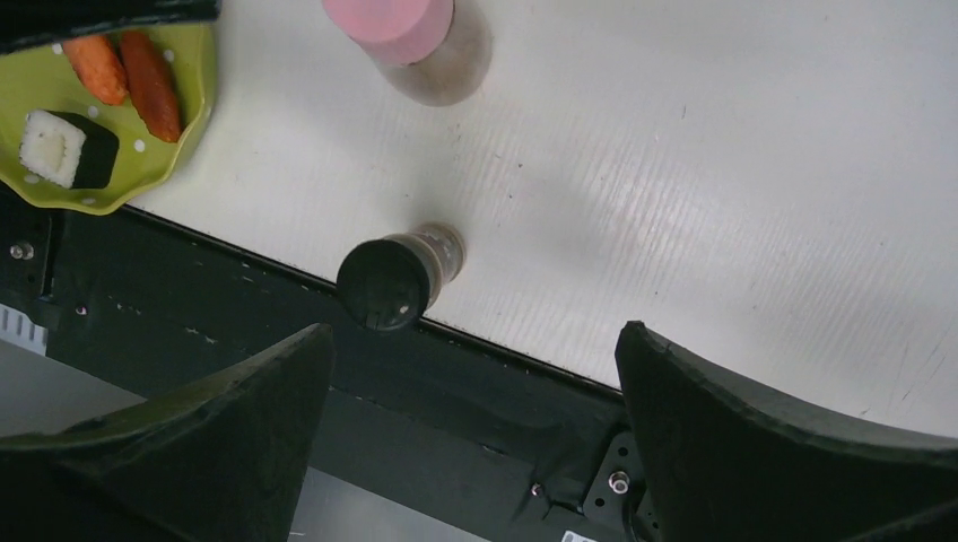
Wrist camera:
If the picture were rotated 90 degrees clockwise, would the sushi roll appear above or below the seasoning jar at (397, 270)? above
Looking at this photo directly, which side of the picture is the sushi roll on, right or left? left
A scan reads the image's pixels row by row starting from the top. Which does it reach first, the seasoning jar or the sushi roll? the sushi roll
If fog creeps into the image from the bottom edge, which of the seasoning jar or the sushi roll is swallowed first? the seasoning jar
